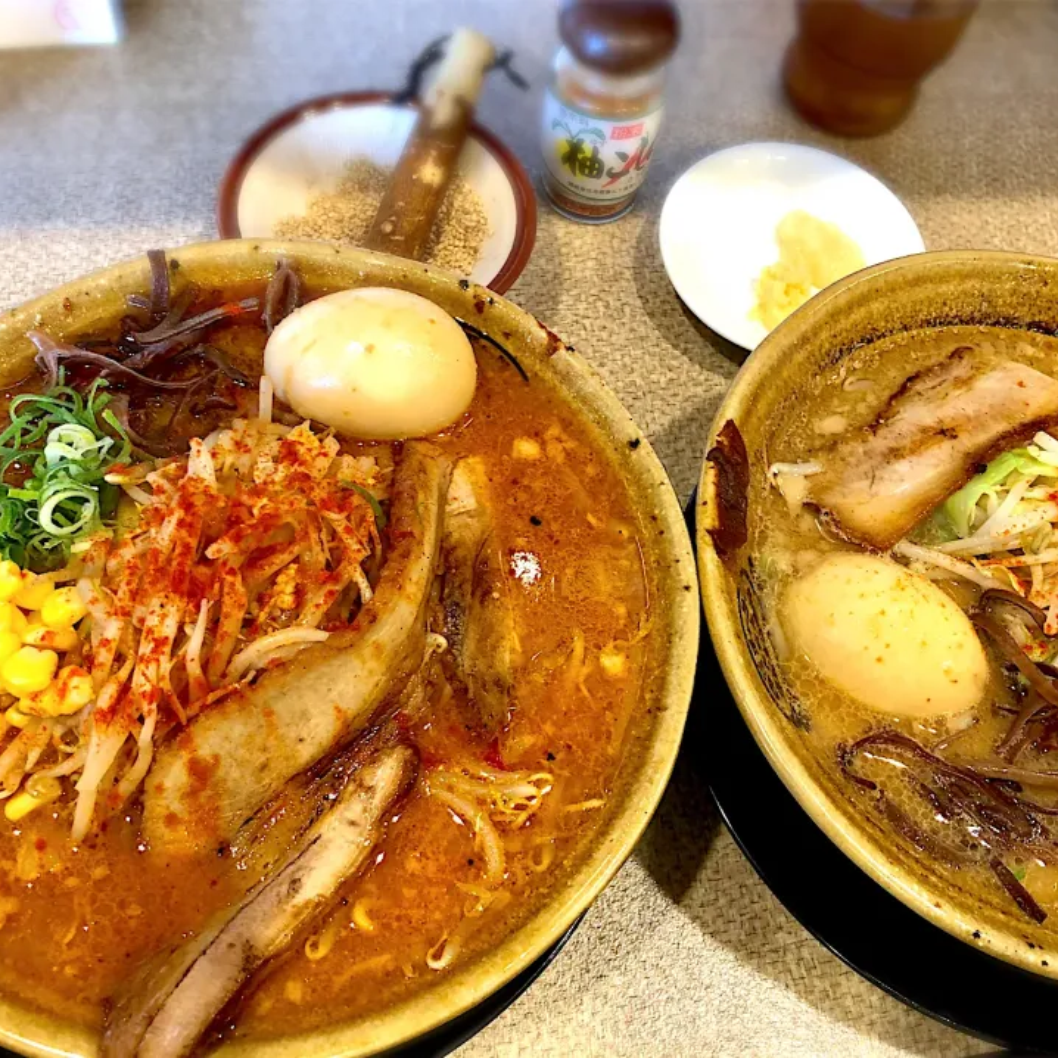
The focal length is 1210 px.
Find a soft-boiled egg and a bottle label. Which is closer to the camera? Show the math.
Soft-boiled egg: pixel (373, 364), depth ≈ 33.0 cm
Bottle label: pixel (596, 152), depth ≈ 43.2 cm
Compare the depths: 33.0 < 43.2
Closer to the camera: soft-boiled egg
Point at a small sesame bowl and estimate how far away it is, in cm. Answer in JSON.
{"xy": [349, 183], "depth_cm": 44.2}
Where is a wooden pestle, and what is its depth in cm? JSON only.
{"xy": [431, 148], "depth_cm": 43.1}
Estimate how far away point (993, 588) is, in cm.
35.9
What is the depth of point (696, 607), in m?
0.322
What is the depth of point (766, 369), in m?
0.358
